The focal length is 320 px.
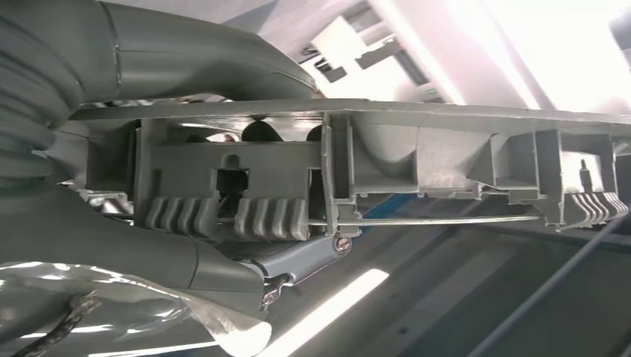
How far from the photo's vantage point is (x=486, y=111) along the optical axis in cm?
9.1

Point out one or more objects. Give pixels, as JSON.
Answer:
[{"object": "cover", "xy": [417, 172]}]
